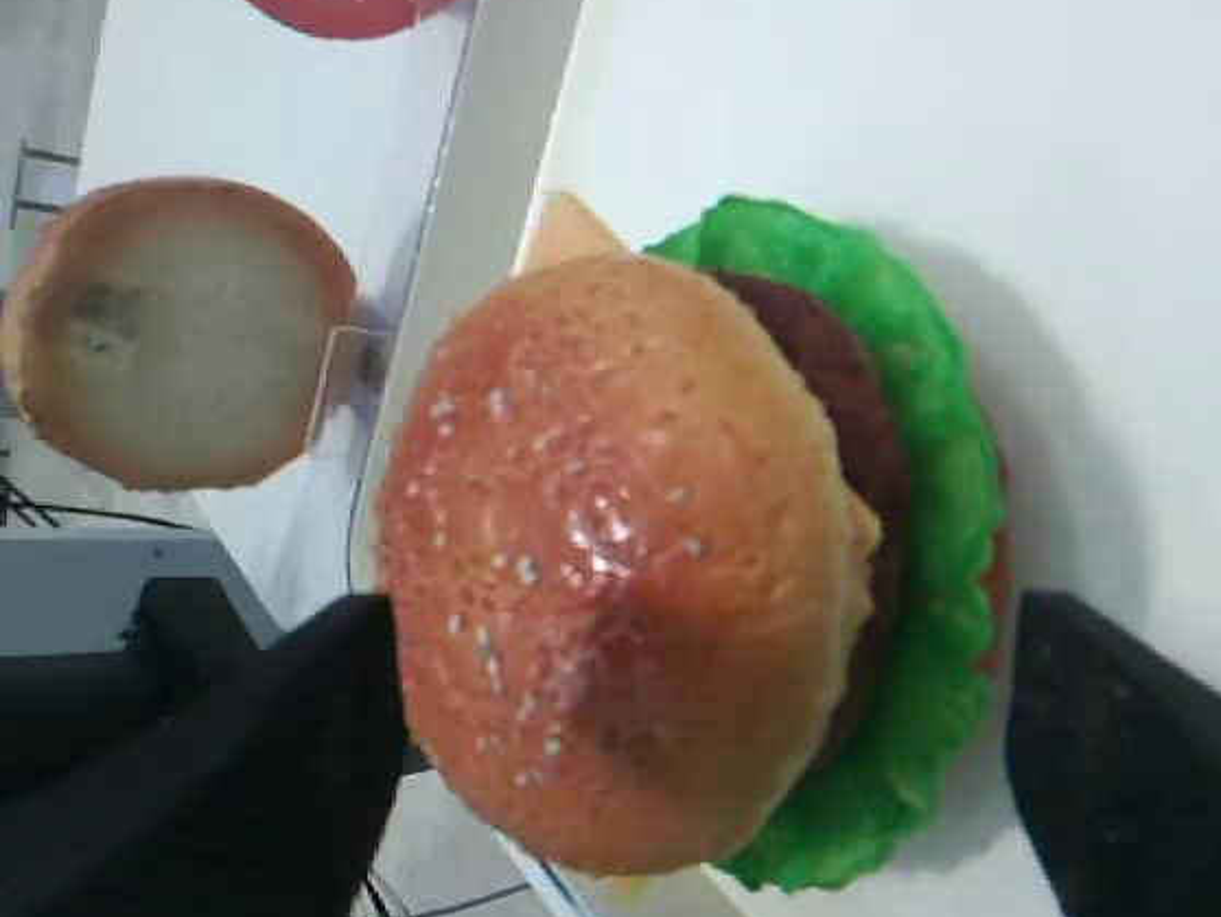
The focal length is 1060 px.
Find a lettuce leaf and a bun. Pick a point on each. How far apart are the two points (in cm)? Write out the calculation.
Lettuce leaf: pixel (839, 826), depth ≈ 17.4 cm
Bun: pixel (624, 546), depth ≈ 13.4 cm
Offset across the image ≈ 5.9 cm
Depth offset = 17.4 − 13.4 = 4.0 cm
Total distance = √(offset across the image² + depth offset²) = √(5.9² + 4.0²) = 7.1 cm
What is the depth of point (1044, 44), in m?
0.180
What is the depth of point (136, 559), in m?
0.876
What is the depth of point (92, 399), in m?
0.297
